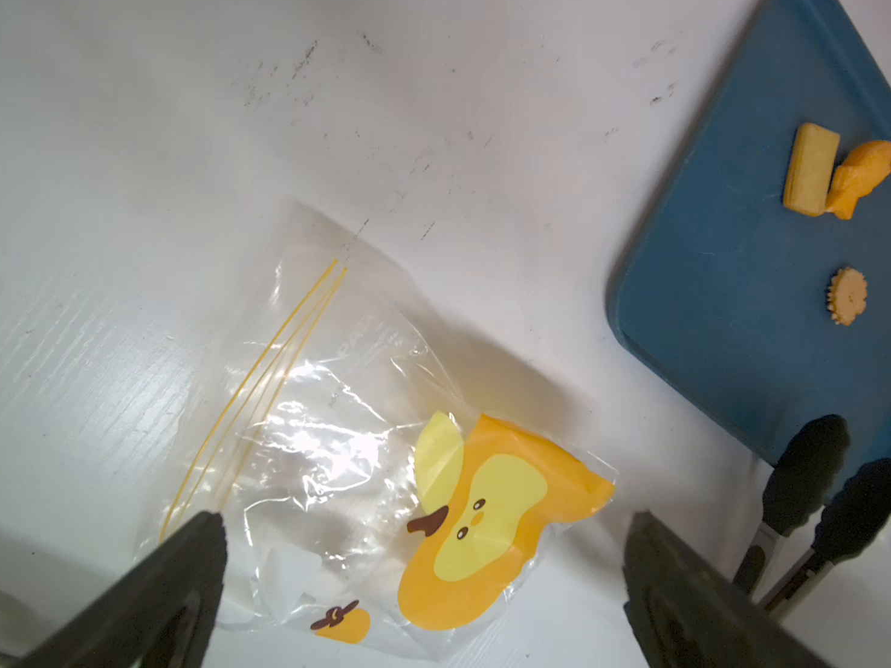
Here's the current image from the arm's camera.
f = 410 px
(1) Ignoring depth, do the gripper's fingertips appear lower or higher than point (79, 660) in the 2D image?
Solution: Higher
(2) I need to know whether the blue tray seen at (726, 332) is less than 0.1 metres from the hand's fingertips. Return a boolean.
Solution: False
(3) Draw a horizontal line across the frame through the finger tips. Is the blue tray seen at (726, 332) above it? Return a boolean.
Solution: True
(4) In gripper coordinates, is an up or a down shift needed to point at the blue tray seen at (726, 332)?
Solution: Down
